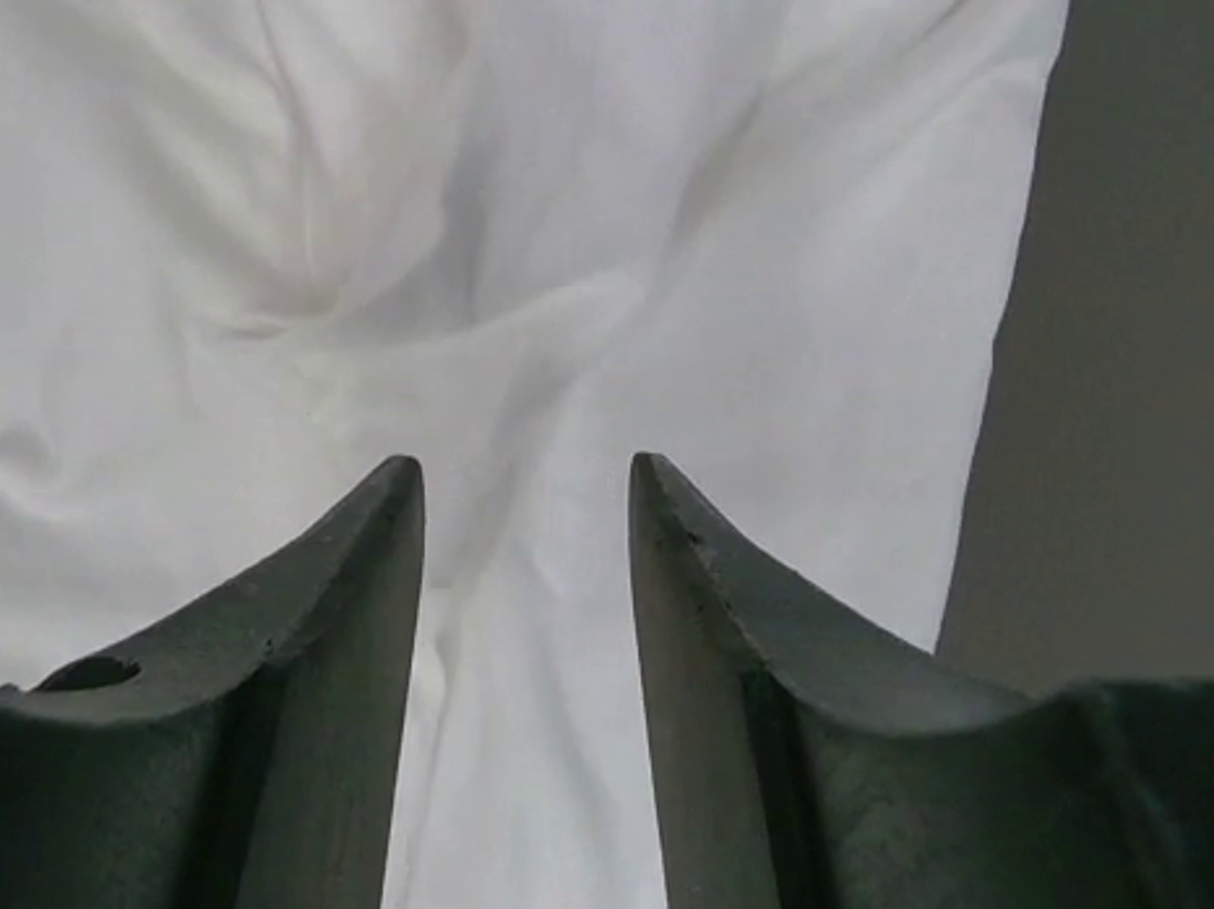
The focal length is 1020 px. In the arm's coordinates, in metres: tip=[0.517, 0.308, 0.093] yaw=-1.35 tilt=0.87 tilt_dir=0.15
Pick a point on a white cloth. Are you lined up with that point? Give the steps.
White cloth: at (517, 95)
Spot straight below the gripper: (501, 435)
Offset right in the image ≈ 0.002 m
Offset up in the image ≈ 0.068 m
Image right, in the arm's axes = (cos(yaw), sin(yaw)) = (cos(-1.35), sin(-1.35)) = (0.219, -0.976)
Image up, in the arm's axes = (-sin(yaw), cos(yaw)) = (0.976, 0.219)
Move = offset right * image right + offset up * image up = 0.002 * (0.219, -0.976) + 0.068 * (0.976, 0.219) = (0.067, 0.013) m
New position = tip + move = (0.517, 0.308) + (0.067, 0.013) = (0.584, 0.321) m
Distance to move = sqrt(0.067^2 + 0.013^2) = 0.068 m
Lined up (within 0.02 m)? 0.068 >= 0.02, so no
